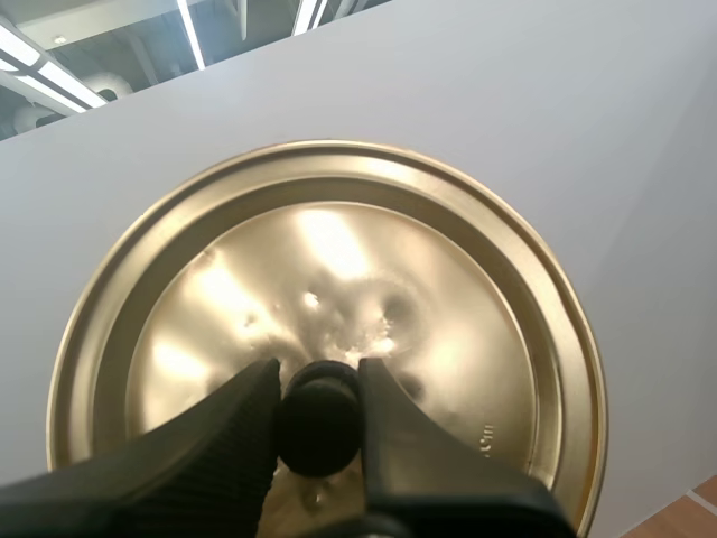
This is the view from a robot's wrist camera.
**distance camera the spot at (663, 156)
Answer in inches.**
about 22.2 inches

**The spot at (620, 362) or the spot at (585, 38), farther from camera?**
the spot at (620, 362)

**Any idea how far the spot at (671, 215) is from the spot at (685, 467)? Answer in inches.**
about 15.4 inches

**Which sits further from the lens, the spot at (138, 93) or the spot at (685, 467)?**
the spot at (685, 467)

